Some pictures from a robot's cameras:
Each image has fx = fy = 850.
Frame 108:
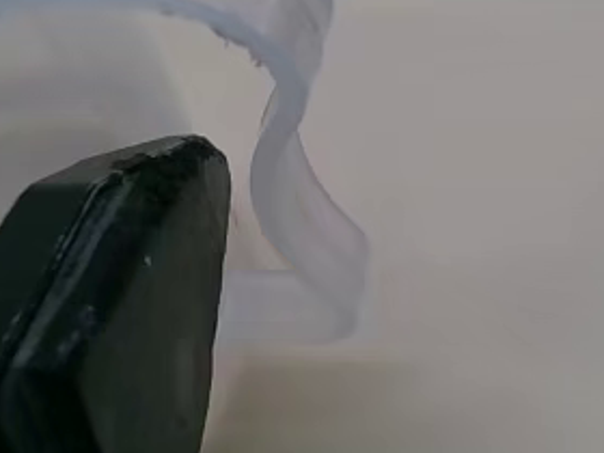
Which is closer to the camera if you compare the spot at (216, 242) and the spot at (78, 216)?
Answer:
the spot at (78, 216)
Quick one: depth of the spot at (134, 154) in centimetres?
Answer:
8.6 centimeters
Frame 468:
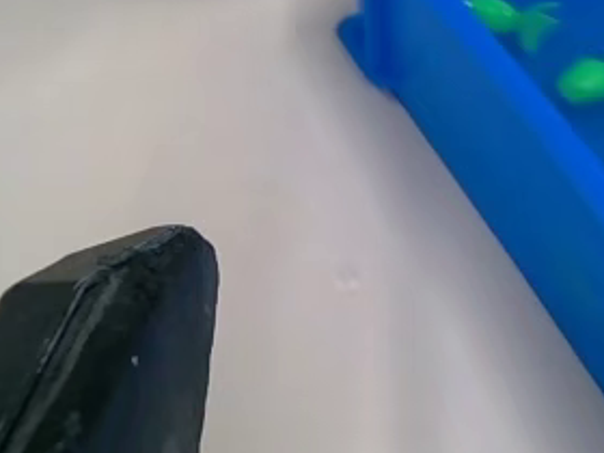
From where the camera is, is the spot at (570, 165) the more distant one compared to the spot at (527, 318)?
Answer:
no
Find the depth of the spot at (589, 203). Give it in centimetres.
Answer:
19.9 centimeters
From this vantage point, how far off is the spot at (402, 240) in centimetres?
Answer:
28.6 centimeters
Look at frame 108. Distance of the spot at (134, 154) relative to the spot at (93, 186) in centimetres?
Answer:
1.3 centimeters
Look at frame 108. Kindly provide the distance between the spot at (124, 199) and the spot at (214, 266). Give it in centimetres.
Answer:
2.1 centimeters
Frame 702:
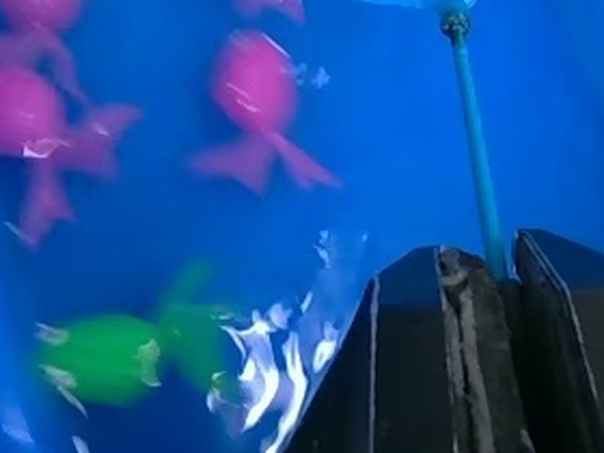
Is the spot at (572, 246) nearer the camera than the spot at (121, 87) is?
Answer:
yes
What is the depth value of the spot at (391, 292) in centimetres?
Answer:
7.6 centimeters
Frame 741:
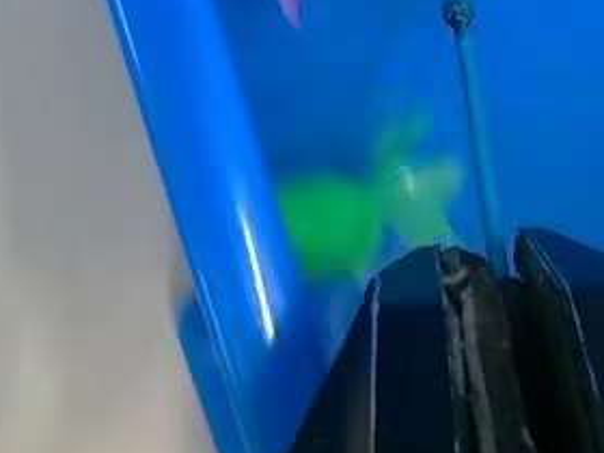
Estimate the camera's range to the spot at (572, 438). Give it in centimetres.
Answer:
6.1 centimeters
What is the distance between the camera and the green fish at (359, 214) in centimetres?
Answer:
13.9 centimeters
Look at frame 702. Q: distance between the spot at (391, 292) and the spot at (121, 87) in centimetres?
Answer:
14.4 centimeters
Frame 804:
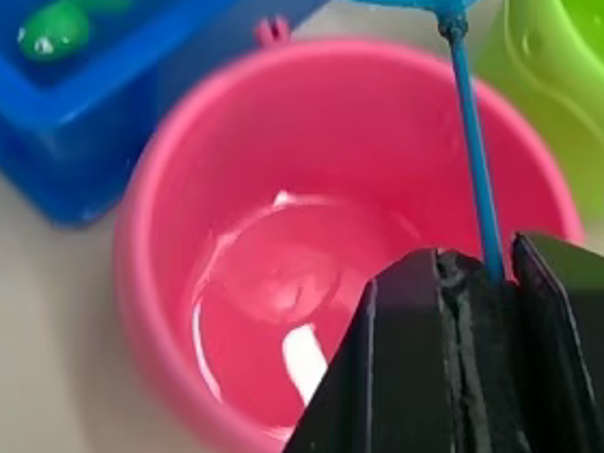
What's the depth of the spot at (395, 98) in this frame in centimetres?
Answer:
22.8 centimeters
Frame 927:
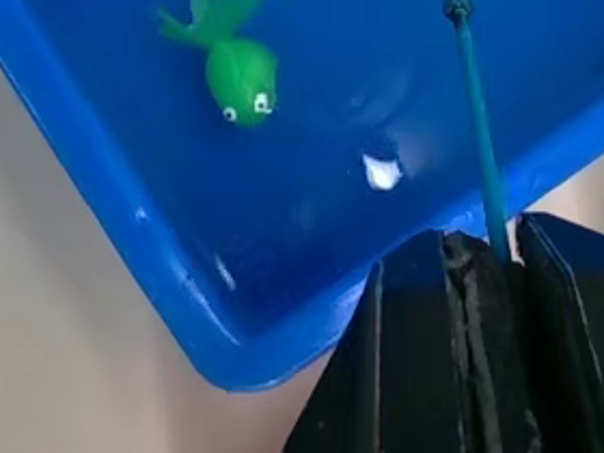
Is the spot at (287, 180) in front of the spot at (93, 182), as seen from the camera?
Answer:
no
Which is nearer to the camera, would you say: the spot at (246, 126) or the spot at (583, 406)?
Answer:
the spot at (583, 406)
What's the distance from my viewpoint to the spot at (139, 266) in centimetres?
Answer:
18.2 centimeters
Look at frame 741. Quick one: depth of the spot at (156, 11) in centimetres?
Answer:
9.5 centimeters
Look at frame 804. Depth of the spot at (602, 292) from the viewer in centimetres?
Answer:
7.1 centimeters
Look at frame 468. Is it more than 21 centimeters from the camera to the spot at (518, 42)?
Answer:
yes
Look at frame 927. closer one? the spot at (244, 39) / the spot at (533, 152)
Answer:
the spot at (533, 152)
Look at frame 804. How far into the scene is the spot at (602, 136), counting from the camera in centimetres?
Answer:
22.4 centimeters
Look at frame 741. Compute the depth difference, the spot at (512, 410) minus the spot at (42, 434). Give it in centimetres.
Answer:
-7.9 centimeters
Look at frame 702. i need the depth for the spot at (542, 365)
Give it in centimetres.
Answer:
6.9 centimeters
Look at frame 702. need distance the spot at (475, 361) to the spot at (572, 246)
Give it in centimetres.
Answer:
2.1 centimeters
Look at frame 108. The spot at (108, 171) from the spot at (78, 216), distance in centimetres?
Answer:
0.8 centimeters
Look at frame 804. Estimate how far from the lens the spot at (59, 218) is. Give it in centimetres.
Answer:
25.3 centimeters
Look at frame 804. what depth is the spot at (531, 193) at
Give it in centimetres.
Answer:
21.1 centimeters
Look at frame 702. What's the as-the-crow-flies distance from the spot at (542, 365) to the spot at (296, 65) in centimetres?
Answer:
15.3 centimeters
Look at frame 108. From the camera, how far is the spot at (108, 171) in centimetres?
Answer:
7.7 centimeters
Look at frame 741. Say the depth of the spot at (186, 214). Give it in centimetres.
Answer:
9.3 centimeters
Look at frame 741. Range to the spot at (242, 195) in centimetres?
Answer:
9.3 centimeters
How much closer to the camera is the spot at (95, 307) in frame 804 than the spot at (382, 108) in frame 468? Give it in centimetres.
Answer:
7.3 centimeters
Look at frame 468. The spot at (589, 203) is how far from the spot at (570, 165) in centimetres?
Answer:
1.2 centimeters
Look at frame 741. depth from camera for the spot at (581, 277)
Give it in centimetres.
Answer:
7.4 centimeters
